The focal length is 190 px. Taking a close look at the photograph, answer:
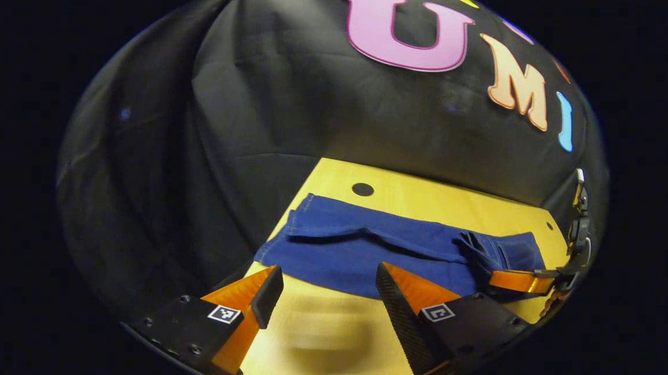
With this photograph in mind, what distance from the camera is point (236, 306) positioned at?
7.0 centimetres

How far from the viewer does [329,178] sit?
0.49m

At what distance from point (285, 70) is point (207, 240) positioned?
669mm

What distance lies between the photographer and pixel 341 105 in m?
0.44

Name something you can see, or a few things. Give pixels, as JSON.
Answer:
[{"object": "yellow table", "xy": [318, 340]}]

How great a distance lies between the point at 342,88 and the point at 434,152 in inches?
12.12

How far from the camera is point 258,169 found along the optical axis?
0.58m

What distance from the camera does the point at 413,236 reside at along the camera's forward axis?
32.7cm

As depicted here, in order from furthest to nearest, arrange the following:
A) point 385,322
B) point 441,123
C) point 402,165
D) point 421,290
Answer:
point 402,165
point 441,123
point 385,322
point 421,290

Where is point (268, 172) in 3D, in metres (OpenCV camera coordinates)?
(-0.220, -0.058, 0.594)

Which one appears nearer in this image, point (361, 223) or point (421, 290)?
point (421, 290)

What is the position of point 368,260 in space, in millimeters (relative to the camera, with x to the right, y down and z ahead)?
(57, 133, 276)

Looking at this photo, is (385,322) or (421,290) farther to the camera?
(385,322)

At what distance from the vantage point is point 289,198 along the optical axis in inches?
26.07

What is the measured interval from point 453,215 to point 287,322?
1.420 ft

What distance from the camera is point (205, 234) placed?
0.52 metres

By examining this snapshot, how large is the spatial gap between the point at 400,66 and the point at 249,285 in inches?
19.94

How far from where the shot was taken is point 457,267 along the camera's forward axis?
0.850 ft
